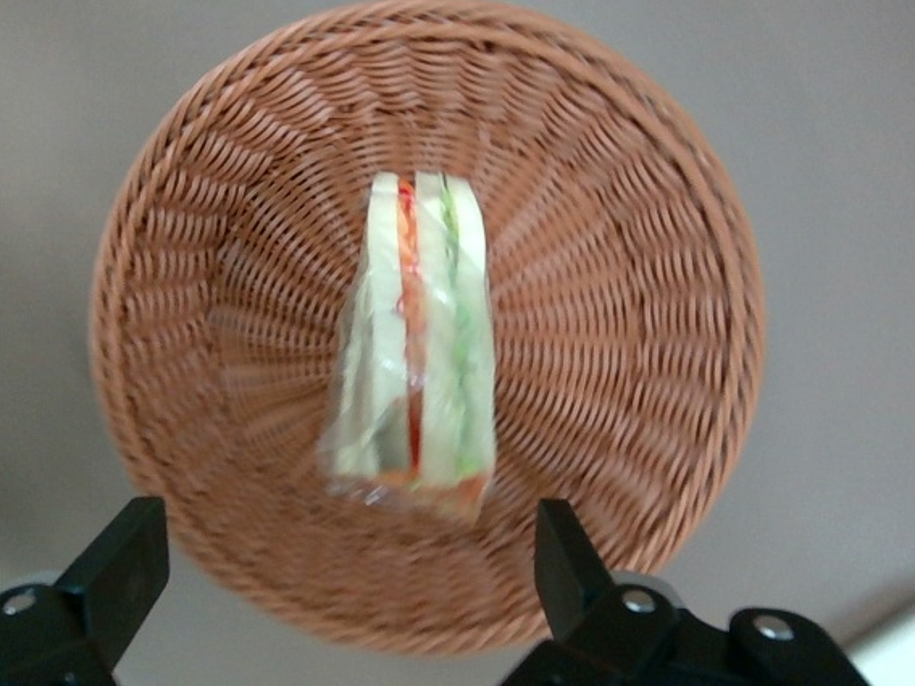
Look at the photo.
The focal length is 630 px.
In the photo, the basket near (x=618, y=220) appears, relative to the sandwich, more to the right.
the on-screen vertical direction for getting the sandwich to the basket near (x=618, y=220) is up
